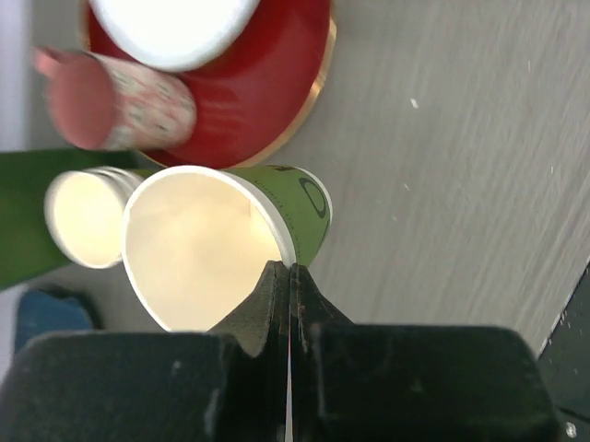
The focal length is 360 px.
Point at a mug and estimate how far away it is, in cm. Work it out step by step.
Position in the image: (109, 103)
Edges: (108, 150), (118, 59)
Span in pixels = sqrt((118 - 108)**2 + (150 - 59)**2) = 92 px
Physical span ~ 8.1 cm
Depth = focal length * physical span / span in pixels = 360 * 8.1 / 92 = 31.7 cm
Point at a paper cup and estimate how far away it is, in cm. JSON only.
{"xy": [204, 229], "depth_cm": 19.9}
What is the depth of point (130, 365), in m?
0.031
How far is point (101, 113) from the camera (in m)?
0.321
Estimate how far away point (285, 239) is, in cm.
14.3
